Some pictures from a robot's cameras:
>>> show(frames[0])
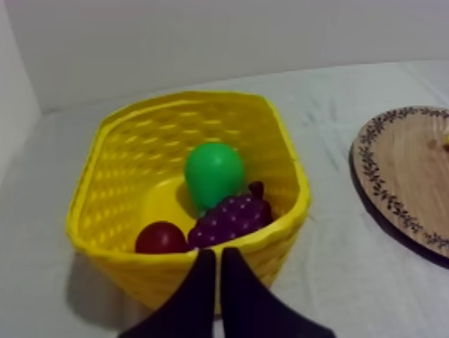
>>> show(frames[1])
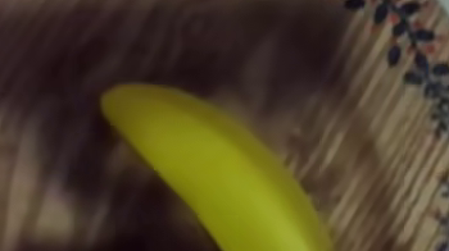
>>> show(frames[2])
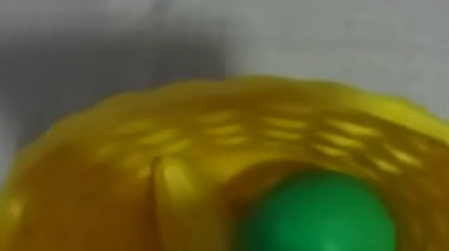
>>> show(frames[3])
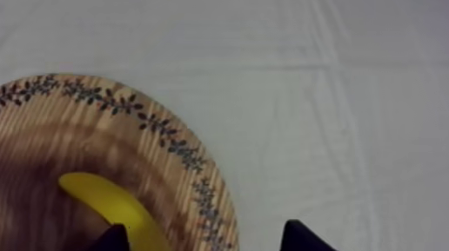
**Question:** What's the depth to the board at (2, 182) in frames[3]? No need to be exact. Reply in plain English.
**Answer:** About 265 mm.

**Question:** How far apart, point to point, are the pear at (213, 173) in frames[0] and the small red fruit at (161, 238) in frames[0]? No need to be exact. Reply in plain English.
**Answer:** About 96 mm, straight-line.

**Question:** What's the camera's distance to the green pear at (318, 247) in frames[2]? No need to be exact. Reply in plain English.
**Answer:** It's about 210 mm away.

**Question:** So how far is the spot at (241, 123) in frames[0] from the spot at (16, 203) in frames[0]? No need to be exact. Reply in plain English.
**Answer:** ~352 mm

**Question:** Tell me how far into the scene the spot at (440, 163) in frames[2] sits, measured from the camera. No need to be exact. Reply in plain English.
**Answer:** The depth is 190 mm.

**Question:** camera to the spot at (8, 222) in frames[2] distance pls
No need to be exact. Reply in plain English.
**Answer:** It's roughly 185 mm from the lens.

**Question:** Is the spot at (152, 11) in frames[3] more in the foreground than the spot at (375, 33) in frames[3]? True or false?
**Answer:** true

